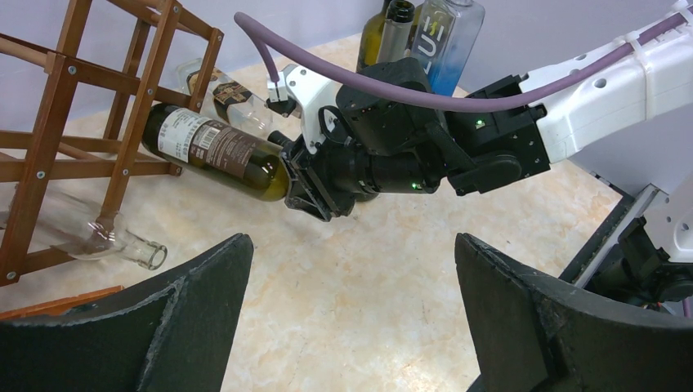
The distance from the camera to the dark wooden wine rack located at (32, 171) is 325 mm.
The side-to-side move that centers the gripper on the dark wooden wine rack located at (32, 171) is 299 mm to the left.
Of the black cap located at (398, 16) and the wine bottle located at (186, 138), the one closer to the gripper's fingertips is the black cap.
